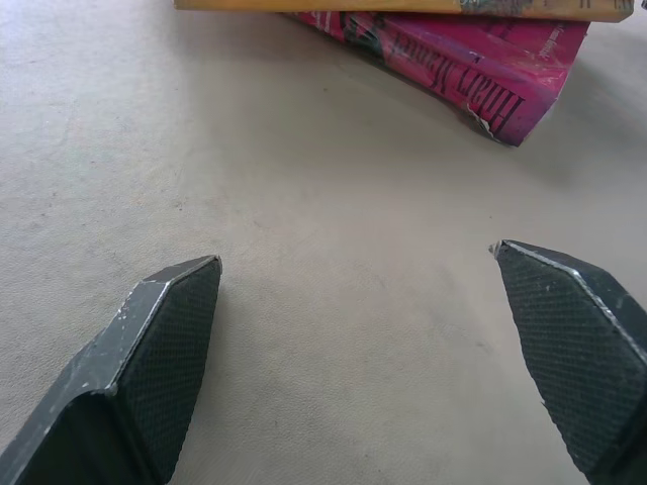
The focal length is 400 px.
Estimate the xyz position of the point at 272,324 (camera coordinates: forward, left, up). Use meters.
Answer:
(0.104, 0.013, -0.021)

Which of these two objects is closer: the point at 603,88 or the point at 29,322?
the point at 29,322

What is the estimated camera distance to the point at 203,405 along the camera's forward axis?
0.090 m

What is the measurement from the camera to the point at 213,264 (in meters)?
0.091

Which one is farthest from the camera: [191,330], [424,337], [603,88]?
[603,88]

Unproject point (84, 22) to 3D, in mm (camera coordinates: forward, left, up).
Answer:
(156, 95, 88)

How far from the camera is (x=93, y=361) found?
0.198 ft

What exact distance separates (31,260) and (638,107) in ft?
0.938

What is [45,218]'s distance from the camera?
107mm

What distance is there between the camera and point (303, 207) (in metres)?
0.128

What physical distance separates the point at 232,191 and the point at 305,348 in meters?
0.055

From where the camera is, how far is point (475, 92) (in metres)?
0.170

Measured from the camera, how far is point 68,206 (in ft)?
0.364

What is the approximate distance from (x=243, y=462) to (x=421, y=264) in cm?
7.4

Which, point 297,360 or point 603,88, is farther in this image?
point 603,88

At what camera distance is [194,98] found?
0.477 feet

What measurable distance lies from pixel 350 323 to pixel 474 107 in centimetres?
11.9

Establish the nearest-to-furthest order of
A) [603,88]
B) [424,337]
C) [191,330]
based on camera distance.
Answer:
[191,330] < [424,337] < [603,88]

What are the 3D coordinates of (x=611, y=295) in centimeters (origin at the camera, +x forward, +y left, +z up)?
(6.7, -4.9, -0.9)

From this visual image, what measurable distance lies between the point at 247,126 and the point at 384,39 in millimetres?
77

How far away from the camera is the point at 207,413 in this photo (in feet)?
0.293

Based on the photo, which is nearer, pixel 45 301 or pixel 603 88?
pixel 45 301

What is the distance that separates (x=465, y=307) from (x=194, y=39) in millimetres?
148
